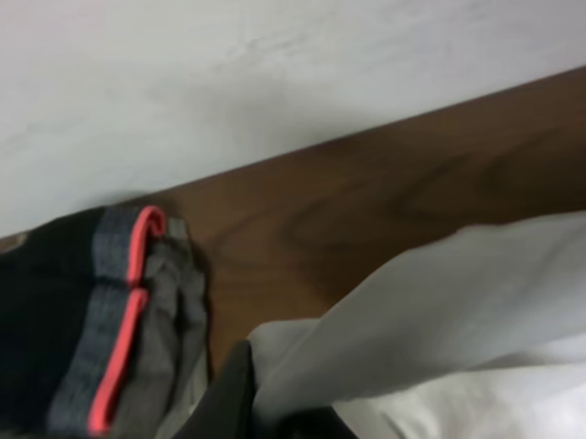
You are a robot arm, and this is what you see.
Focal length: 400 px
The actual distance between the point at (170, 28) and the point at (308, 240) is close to 9in.
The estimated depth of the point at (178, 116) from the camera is 15in.
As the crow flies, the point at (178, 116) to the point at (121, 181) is 5in.
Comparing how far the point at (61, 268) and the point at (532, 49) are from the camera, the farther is the point at (532, 49).
